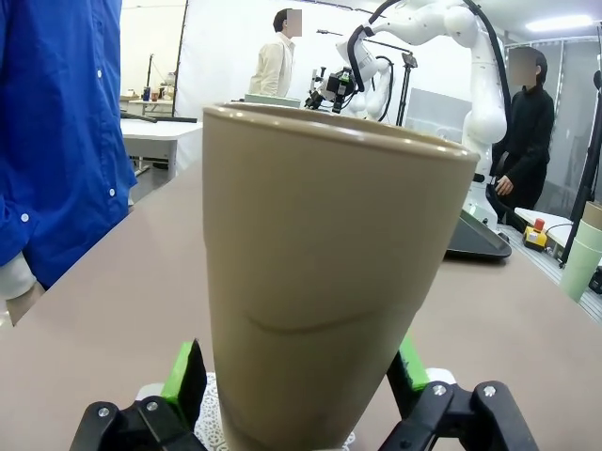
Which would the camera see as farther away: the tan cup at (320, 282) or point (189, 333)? point (189, 333)
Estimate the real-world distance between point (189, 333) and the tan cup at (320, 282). 194mm
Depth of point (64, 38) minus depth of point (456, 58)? -2538mm
